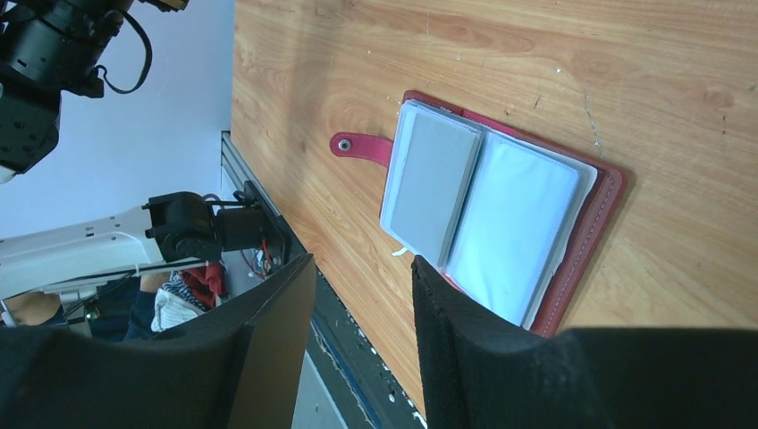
> Which half of the photo could be discarded by mistake without losing the part of the card holder @ [585, 237], left or right?
Left
> If someone wants the gripper to touch the grey card @ [433, 183], which way, right or left, should they move it in the camera's view?
Right
